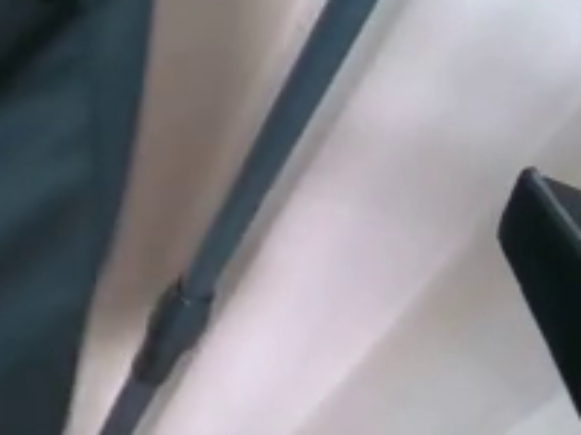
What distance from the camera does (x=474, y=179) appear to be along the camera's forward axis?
28.29 inches

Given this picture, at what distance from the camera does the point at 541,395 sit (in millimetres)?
747

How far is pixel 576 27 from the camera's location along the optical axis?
0.631m

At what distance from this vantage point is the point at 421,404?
0.832m

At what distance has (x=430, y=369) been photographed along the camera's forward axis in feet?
2.663

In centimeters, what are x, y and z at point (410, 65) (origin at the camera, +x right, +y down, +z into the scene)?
(7.8, -10.3, 68.7)

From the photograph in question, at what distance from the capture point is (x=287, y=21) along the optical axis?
74.7 cm

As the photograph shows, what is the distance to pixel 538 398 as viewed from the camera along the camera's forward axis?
2.473ft

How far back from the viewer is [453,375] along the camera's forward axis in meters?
0.798

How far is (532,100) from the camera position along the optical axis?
0.668 m

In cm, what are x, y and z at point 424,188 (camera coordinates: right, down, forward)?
(9.6, -2.0, 74.5)
